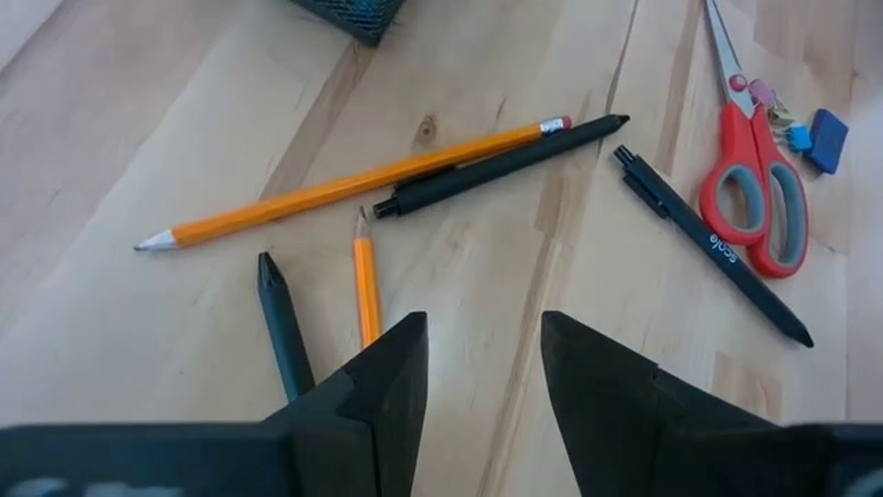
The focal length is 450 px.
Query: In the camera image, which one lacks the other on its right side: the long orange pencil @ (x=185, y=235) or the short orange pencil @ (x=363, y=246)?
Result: the short orange pencil
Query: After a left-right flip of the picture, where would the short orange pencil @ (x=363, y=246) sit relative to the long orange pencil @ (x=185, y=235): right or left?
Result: left
